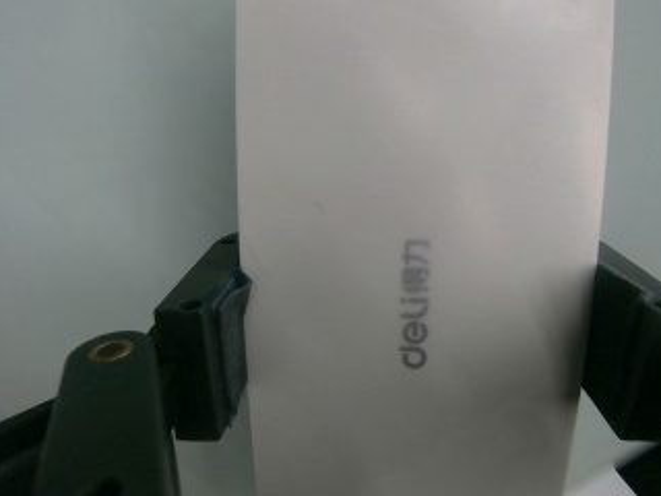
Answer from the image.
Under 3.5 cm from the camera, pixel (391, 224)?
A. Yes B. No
B. No
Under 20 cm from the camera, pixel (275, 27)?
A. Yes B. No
A. Yes
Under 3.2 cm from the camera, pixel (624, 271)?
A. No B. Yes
A. No
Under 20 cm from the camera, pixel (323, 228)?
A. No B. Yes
B. Yes
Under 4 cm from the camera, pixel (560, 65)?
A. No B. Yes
A. No
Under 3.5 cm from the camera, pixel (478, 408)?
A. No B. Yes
A. No
